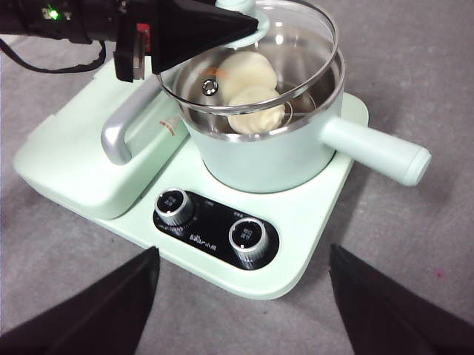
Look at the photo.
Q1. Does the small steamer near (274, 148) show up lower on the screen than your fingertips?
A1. No.

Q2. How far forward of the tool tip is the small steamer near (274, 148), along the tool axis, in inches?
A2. About 6.4 inches.

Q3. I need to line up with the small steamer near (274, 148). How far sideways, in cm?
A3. Right: 2.5 centimetres.

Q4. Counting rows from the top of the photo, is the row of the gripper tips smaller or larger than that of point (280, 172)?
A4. Larger.

